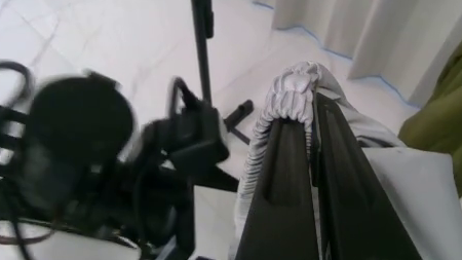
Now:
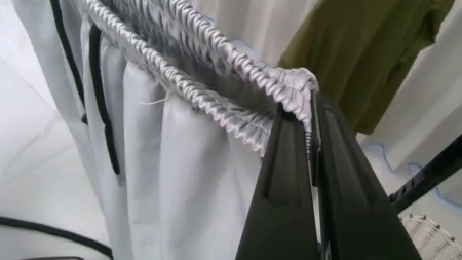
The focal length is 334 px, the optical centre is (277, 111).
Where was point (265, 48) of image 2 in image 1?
[330, 37]
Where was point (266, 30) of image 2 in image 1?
[331, 16]
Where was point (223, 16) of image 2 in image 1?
[282, 6]
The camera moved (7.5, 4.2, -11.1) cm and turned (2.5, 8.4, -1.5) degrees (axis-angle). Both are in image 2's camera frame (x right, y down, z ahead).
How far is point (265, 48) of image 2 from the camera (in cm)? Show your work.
Same point in image 1: (330, 37)
Lens distortion: small
Corrected for the turn = (330, 37) rotated by (-2.5, -8.4, 1.5) degrees = (282, 54)
Shift in x = 282 - 265 = 17 px
Pixels from centre = 282 - 277 = 5 px
Depth = (focal length * move right - pixels from centre * move ahead) / shift = (334 * 7.5 - 5 * (-11.1)) / 17 = (2505 - (-55.5)) / 17 = 2560.5 / 17 = 150.6 cm
